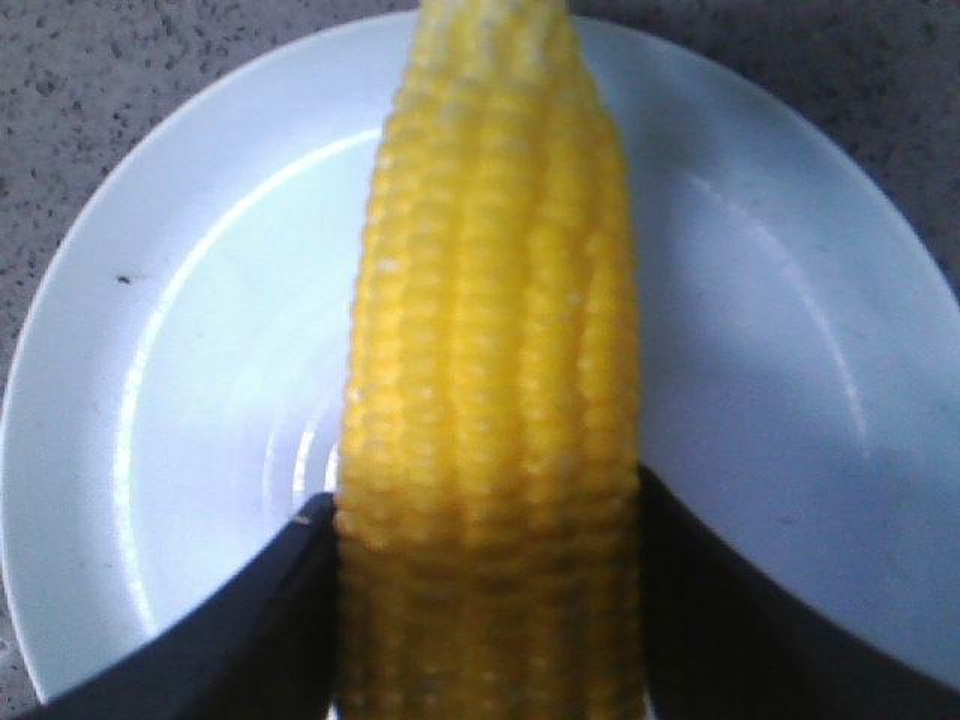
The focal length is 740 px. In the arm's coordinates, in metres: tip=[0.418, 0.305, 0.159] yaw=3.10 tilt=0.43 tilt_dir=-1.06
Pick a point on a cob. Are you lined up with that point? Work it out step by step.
Cob: pixel (488, 491)
Going straight down, the gripper lands at: (494, 545)
Offset right in the image ≈ 0.004 m
Offset up in the image ≈ 0.012 m
Image right, in the arm's axes = (cos(yaw), sin(yaw)) = (cos(3.10), sin(3.10)) = (-0.999, 0.042)
Image up, in the arm's axes = (-sin(yaw), cos(yaw)) = (-0.042, -0.999)
Move = offset right · image right + offset up · image up = 0.004 · (-0.999, 0.042) + 0.012 · (-0.042, -0.999) = (-0.005, -0.012) m
Goal = tip + move = (0.418, 0.305) + (-0.005, -0.012) = (0.413, 0.293) m
Distance to move = √((-0.005)² + (-0.012)²) = 0.013 m
Lined up (within 0.02 m)? 0.013 < 0.02, so yes
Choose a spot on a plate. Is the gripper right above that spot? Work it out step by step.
Plate: pixel (171, 411)
Going straight down, the gripper lands at: (494, 545)
Offset right in the image ≈ -0.077 m
Offset up in the image ≈ 0.019 m
Image right, in the arm's axes = (cos(yaw), sin(yaw)) = (cos(3.10), sin(3.10)) = (-0.999, 0.042)
Image up, in the arm's axes = (-sin(yaw), cos(yaw)) = (-0.042, -0.999)
Move = offset right · image right + offset up · image up = -0.077 · (-0.999, 0.042) + 0.019 · (-0.042, -0.999) = (0.076, -0.022) m
Goal = tip + move = (0.418, 0.305) + (0.076, -0.022) = (0.494, 0.283) m
Distance to move = √(0.076² + (-0.022)²) = 0.079 m
Lined up (within 0.02 m)? 0.079 ≥ 0.02, so no
